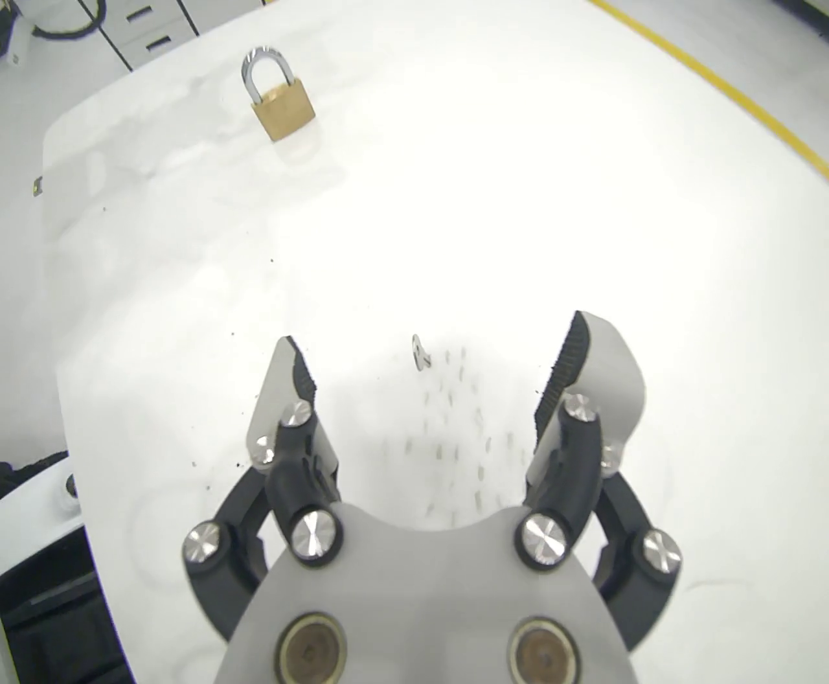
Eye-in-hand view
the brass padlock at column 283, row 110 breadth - 4.0 centimeters
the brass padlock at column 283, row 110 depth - 24.8 centimeters
